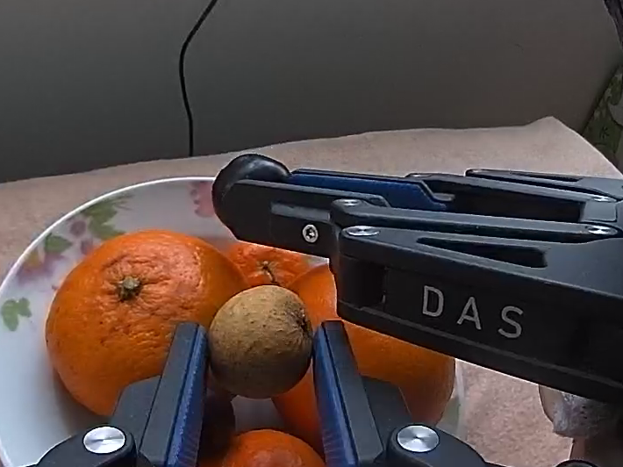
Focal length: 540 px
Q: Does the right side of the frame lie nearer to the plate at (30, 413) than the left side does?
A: no
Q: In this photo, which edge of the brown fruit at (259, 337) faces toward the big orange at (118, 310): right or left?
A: left
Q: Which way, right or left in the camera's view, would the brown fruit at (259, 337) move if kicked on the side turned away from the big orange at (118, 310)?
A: left
